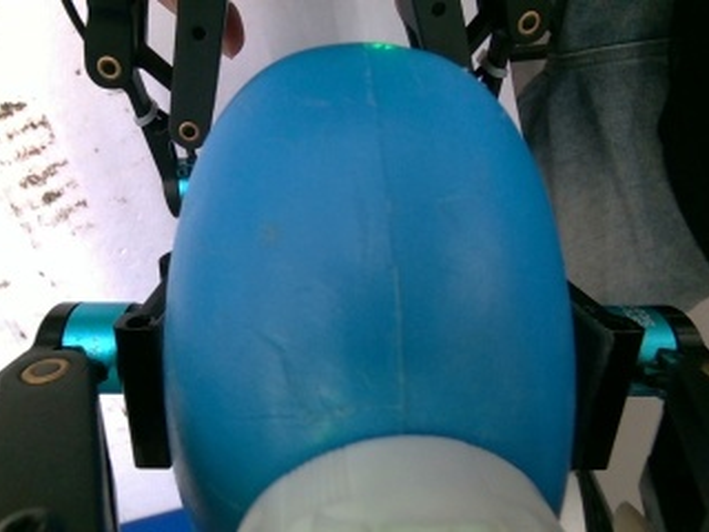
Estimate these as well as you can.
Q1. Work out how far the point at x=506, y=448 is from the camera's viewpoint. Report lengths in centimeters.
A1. 6.4 cm from the camera.

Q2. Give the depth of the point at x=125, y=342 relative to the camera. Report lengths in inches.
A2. The camera is 3.0 in from the point at x=125, y=342.

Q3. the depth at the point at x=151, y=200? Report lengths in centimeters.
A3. It's 24.3 cm away.

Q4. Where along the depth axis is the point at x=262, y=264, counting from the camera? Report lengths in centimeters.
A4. Roughly 6.3 cm.

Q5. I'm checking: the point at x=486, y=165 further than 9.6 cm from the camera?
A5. no

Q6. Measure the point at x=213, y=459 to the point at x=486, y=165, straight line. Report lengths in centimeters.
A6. Close to 5.6 cm.

